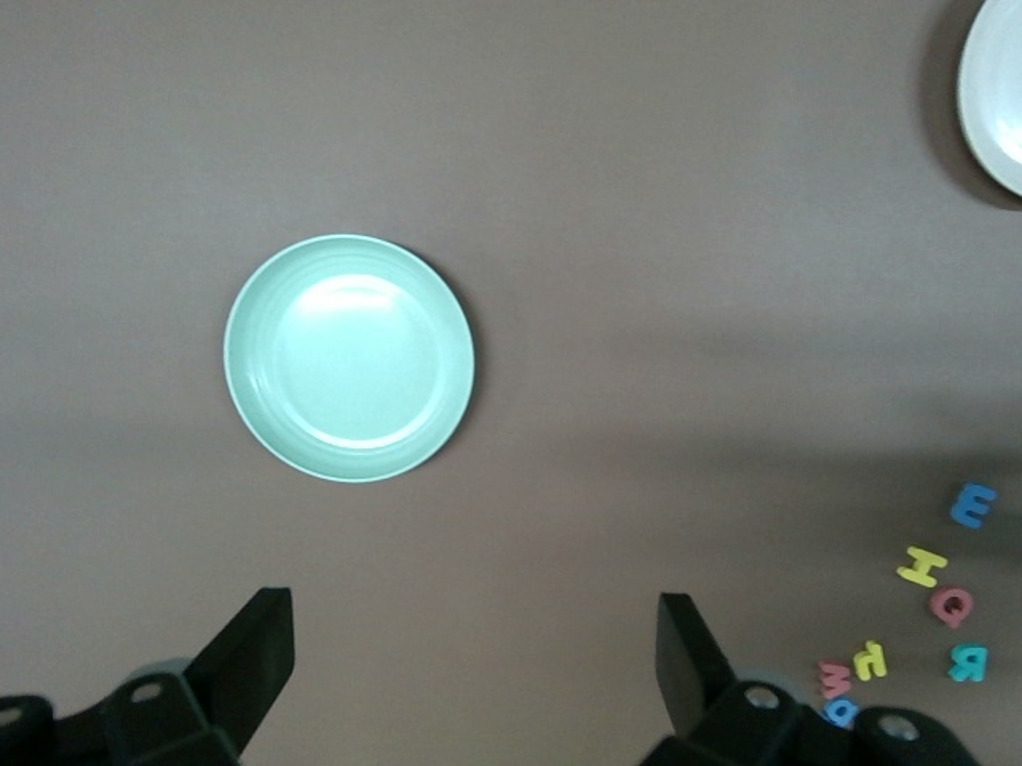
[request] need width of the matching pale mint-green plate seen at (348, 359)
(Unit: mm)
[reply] 198
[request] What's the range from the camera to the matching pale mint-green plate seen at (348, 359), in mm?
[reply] 512
